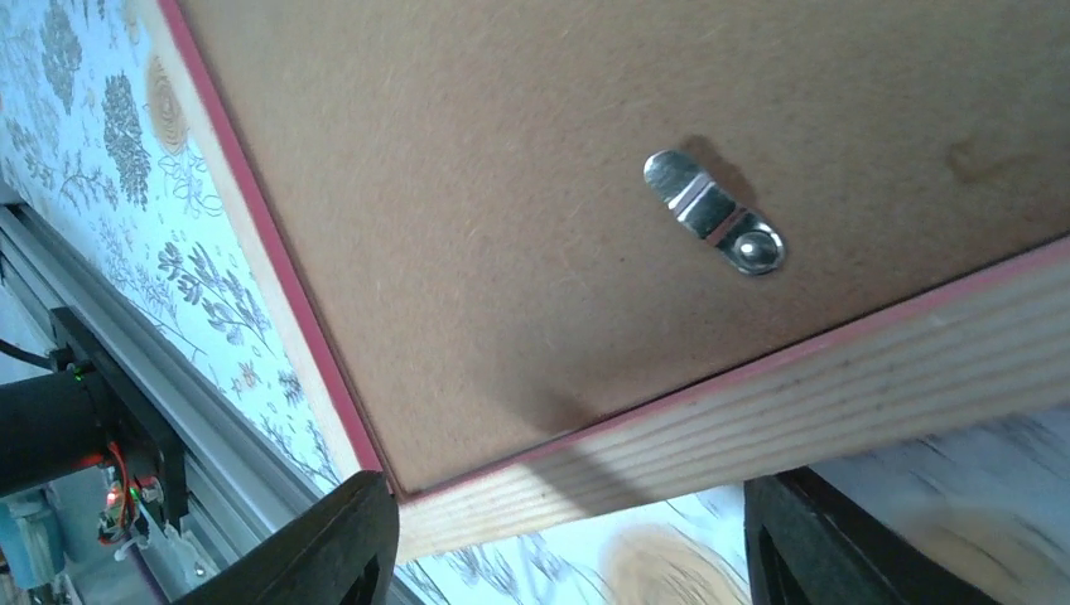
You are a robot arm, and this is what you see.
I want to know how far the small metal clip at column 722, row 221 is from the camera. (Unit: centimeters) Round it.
The depth is 8 cm.
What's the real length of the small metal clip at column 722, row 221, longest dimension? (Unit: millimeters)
It's 26 mm long.
